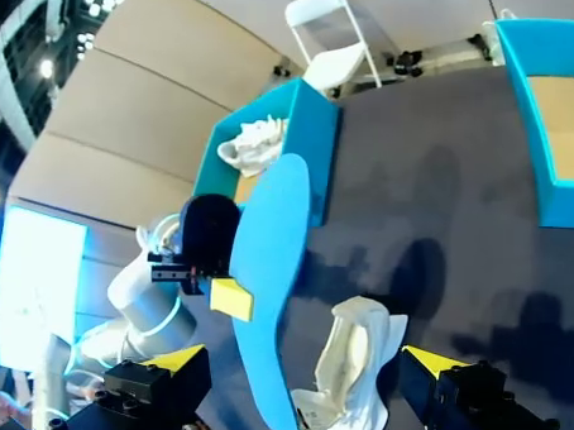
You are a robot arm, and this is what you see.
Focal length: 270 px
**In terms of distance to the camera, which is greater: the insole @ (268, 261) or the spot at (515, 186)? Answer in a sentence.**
Given the insole @ (268, 261) and the spot at (515, 186), the farther one from the lens is the spot at (515, 186).

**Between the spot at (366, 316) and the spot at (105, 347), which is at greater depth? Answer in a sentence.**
Checking the spot at (366, 316) against the spot at (105, 347), the farther from the camera turns out to be the spot at (105, 347).

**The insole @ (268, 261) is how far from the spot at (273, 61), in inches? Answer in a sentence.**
As the crow flies, the spot at (273, 61) to the insole @ (268, 261) is 116.5 inches.

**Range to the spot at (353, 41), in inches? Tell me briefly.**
The spot at (353, 41) is at a depth of 55.1 inches.

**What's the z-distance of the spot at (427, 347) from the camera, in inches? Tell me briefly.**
The spot at (427, 347) sits 12.5 inches from the camera.

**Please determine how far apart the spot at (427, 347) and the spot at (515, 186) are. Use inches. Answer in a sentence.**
As the crow flies, the spot at (427, 347) to the spot at (515, 186) is 11.1 inches.

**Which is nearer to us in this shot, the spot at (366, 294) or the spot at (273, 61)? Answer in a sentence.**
Comparing the spot at (366, 294) with the spot at (273, 61), the nearer to the camera is the spot at (366, 294).

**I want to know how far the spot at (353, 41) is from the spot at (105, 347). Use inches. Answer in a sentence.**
From the spot at (353, 41) to the spot at (105, 347) it is 73.3 inches.

